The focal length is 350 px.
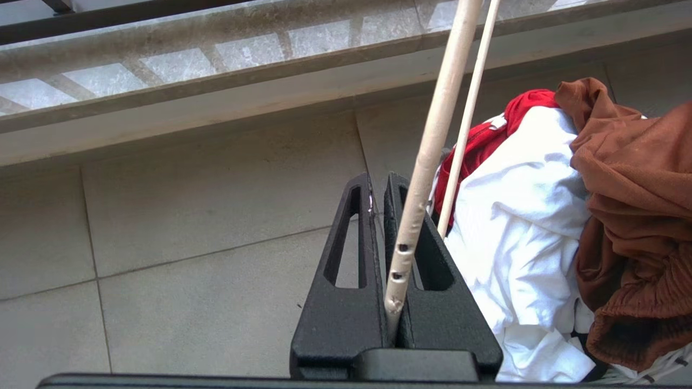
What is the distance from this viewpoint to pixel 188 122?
667 mm

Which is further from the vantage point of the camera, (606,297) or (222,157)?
(222,157)

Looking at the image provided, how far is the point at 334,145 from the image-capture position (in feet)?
2.51

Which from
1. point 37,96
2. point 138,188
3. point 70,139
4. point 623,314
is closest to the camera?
point 623,314

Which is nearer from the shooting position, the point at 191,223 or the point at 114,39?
the point at 114,39

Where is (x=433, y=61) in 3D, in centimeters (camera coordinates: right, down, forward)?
(15.7, -24.8, 64.0)

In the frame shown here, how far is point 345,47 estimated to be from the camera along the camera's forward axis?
0.51m

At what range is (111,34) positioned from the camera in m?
0.49

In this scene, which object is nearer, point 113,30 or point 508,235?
point 508,235

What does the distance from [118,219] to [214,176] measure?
216 millimetres

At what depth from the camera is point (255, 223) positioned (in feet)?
2.44

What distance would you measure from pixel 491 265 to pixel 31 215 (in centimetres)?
87.7

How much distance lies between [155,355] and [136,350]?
41mm

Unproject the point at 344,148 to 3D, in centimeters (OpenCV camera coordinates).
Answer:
(-0.5, -10.6, 76.7)

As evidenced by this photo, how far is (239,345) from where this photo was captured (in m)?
0.72

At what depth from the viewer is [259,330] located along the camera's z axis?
72.4cm

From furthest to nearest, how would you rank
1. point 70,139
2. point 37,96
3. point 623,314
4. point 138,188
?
point 138,188, point 70,139, point 37,96, point 623,314

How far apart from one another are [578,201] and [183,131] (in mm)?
666

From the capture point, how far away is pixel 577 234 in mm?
351

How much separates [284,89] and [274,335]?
486 mm

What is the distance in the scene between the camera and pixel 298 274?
73.7cm

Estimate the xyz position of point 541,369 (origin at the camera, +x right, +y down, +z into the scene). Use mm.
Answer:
(218, 193, 391)

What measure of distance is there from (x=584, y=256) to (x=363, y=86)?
484 millimetres
